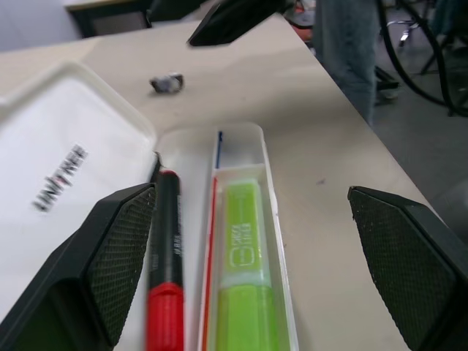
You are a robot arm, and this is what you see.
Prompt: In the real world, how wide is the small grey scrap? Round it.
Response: 2 centimetres.

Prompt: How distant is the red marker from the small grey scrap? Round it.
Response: 26 centimetres.

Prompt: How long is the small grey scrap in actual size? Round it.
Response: 4 centimetres.

